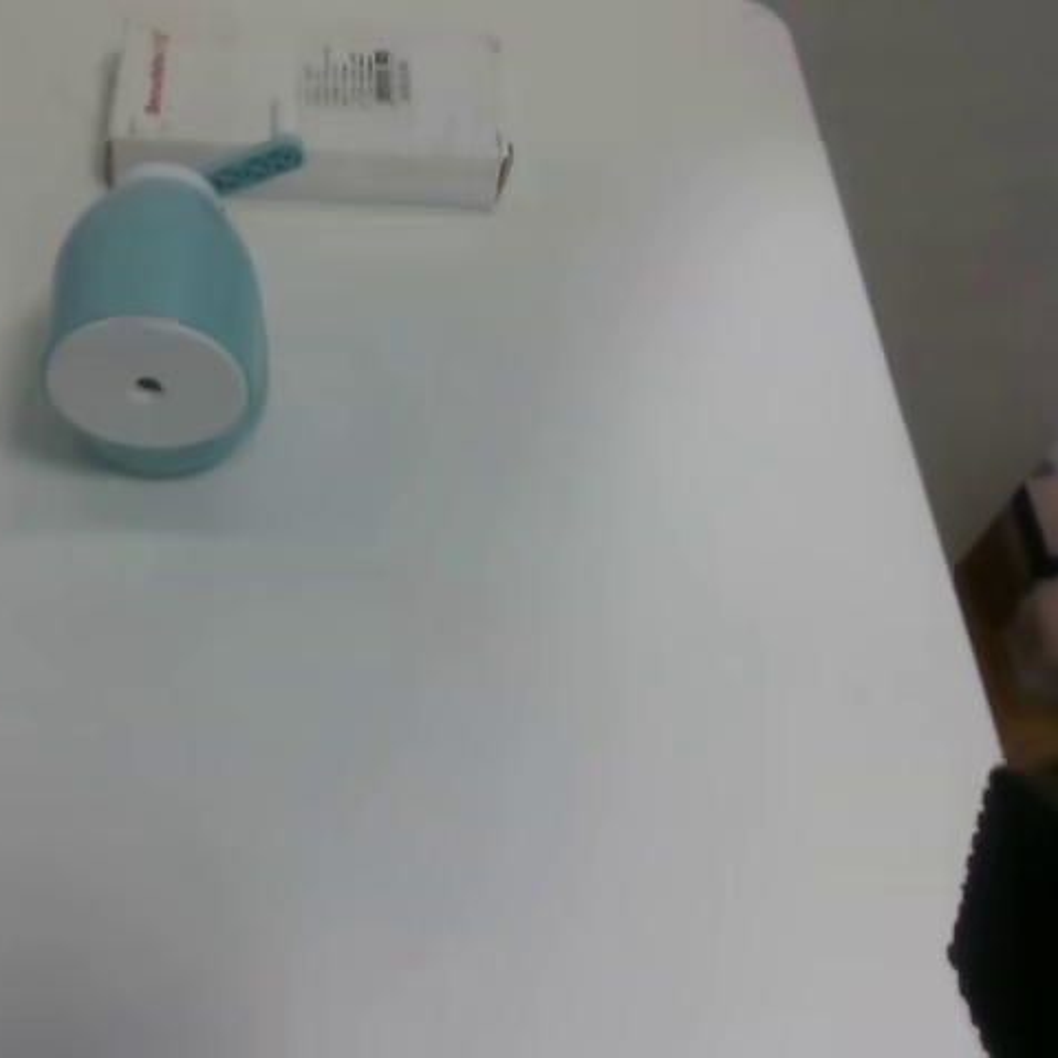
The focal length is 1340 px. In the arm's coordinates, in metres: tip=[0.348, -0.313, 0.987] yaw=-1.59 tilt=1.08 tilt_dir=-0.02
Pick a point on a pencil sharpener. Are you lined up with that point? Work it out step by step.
Pencil sharpener: at (153, 333)
Where the gripper would land if lowered vertically: below the image
Gap right in the image ≈ -0.061 m
Gap up in the image ≈ 0.231 m
Image right, in the arm's axes = (cos(yaw), sin(yaw)) = (cos(-1.59), sin(-1.59)) = (-0.019, -1.000)
Image up, in the arm's axes = (-sin(yaw), cos(yaw)) = (1.000, -0.019)
Move = gap right × image right + gap up × image up = -0.061 × (-0.019, -1.000) + 0.231 × (1.000, -0.019) = (0.232, 0.057) m
Goal = tip + move = (0.348, -0.313) + (0.232, 0.057) = (0.580, -0.256) m
Length of the move = √(0.232² + 0.057²) = 0.239 m
Lined up (within 0.02 m)? 0.239 ≥ 0.02, so no
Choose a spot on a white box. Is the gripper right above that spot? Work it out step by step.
White box: at (314, 111)
Where the gripper would land if lowered vertically: below the image
Gap right in the image ≈ -0.020 m
Gap up in the image ≈ 0.401 m
Image right, in the arm's axes = (cos(yaw), sin(yaw)) = (cos(-1.59), sin(-1.59)) = (-0.019, -1.000)
Image up, in the arm's axes = (-sin(yaw), cos(yaw)) = (1.000, -0.019)
Move = gap right × image right + gap up × image up = -0.020 × (-0.019, -1.000) + 0.401 × (1.000, -0.019) = (0.401, 0.012) m
Goal = tip + move = (0.348, -0.313) + (0.401, 0.012) = (0.749, -0.301) m
Length of the move = √(0.401² + 0.012²) = 0.401 m
Lined up (within 0.02 m)? 0.401 ≥ 0.02, so no
